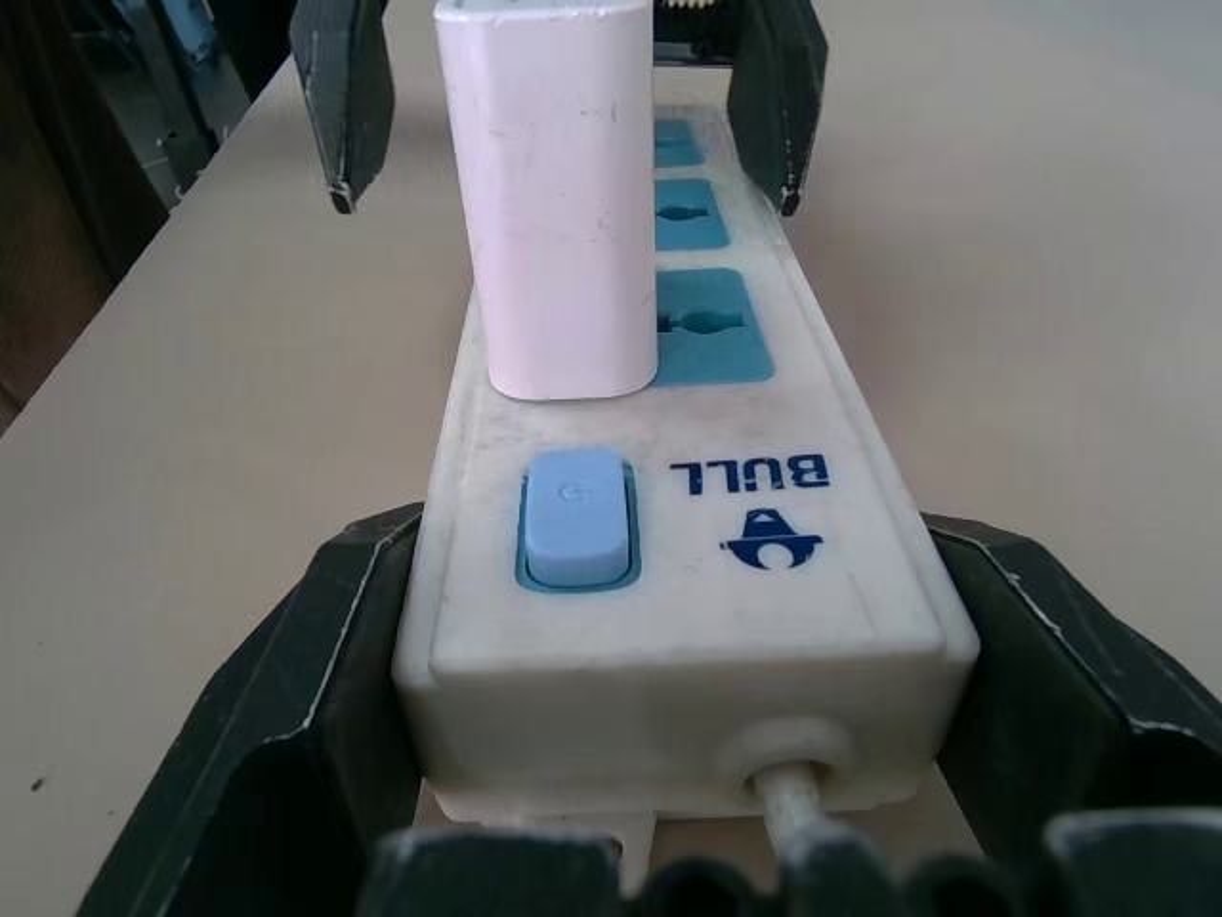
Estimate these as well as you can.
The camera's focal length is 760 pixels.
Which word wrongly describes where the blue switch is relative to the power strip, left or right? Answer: Right
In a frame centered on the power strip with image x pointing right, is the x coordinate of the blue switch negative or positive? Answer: Negative
